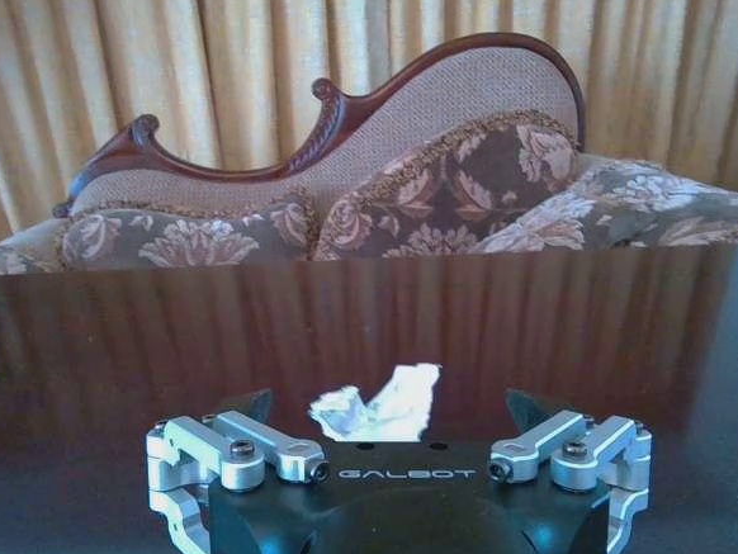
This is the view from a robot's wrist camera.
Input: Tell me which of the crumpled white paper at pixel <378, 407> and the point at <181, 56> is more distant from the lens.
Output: the point at <181, 56>
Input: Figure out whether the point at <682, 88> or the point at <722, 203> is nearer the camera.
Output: the point at <722, 203>
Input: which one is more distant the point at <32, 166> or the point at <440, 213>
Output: the point at <32, 166>
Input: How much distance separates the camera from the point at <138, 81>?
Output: 1.99 metres
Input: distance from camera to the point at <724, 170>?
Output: 2.19 metres
